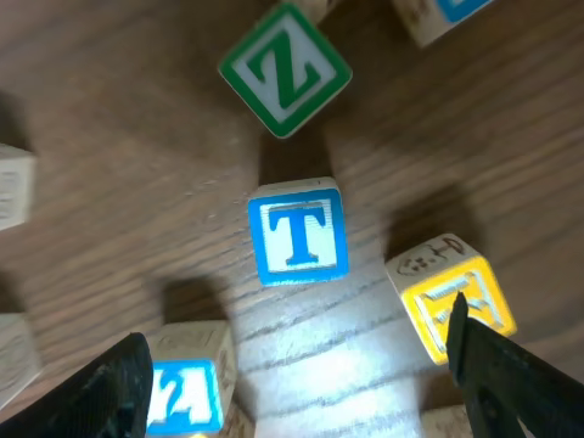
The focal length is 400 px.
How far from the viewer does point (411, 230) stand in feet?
0.517

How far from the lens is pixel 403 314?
16.5cm

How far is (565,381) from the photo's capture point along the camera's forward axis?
0.066 meters

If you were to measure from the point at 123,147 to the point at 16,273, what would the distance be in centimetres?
7.4

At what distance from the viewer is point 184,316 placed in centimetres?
17.0

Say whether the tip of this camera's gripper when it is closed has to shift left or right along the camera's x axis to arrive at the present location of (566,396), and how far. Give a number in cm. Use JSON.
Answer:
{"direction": "right", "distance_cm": 4.3}

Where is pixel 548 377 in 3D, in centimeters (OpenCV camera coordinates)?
(4.4, 2.7, 6.7)

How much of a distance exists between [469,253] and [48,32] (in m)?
0.173

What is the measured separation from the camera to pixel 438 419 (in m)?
0.171

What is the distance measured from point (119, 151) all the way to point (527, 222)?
0.536 feet

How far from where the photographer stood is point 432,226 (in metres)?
0.157

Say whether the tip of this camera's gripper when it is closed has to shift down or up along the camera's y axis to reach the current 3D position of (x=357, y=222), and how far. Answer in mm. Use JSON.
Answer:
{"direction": "up", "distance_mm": 33}

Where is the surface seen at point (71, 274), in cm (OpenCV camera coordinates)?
(-9.4, 2.4, 16.7)

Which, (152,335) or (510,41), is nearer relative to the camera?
(510,41)

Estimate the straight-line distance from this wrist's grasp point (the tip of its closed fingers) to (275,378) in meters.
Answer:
0.087

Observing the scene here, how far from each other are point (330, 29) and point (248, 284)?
104 millimetres

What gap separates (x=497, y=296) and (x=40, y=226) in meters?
0.178

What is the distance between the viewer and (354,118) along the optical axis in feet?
0.489

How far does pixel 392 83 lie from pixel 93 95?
0.114 m

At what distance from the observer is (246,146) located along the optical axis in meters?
0.153

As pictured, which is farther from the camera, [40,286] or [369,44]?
[40,286]

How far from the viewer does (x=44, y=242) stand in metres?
0.165

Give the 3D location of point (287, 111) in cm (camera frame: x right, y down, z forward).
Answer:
(-0.1, -3.3, 11.9)

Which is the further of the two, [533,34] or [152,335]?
[152,335]

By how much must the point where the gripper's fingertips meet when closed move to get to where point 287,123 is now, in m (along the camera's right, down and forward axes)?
(-0.001, -0.063, 0.025)
